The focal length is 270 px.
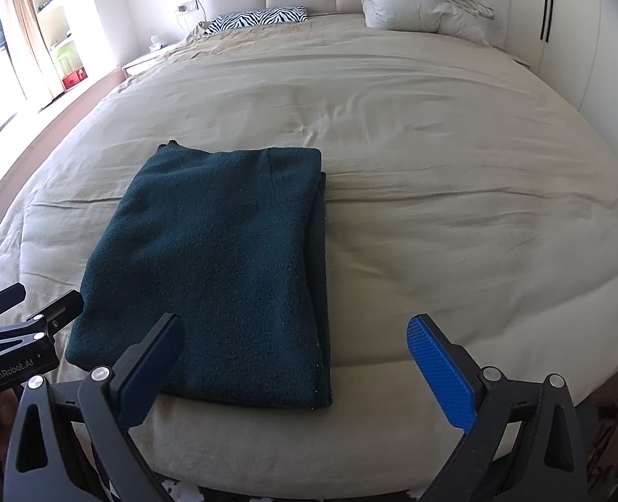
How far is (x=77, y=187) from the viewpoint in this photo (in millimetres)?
357

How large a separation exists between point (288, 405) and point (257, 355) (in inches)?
1.67

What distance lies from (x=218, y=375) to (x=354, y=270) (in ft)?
0.51

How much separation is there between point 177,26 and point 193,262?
9.303 feet

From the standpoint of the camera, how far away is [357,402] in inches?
7.33

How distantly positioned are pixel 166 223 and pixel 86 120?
76.2 cm

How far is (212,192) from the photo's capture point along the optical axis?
25.9 cm

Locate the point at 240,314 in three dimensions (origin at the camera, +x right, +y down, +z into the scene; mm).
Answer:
(-50, 48, 194)

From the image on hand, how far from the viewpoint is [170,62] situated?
0.82m

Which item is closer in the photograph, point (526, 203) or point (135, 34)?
point (526, 203)

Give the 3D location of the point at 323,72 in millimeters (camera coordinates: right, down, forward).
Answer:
(39, -432, 559)

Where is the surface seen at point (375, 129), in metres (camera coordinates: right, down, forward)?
(0.109, -0.194, 0.398)

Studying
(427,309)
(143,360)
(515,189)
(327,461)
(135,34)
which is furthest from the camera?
(135,34)

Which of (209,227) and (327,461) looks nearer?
(327,461)

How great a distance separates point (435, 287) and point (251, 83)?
0.59 meters

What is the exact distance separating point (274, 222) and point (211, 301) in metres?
0.09

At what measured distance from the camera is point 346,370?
202 mm

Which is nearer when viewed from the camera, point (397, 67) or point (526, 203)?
point (526, 203)

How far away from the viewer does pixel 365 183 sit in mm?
323

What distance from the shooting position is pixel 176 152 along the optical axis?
1.059 feet

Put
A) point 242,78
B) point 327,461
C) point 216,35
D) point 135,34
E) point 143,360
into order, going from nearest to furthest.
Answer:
point 143,360
point 327,461
point 242,78
point 216,35
point 135,34

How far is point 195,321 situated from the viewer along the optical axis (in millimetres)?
193

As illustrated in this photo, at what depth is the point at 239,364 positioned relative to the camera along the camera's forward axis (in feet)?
0.58
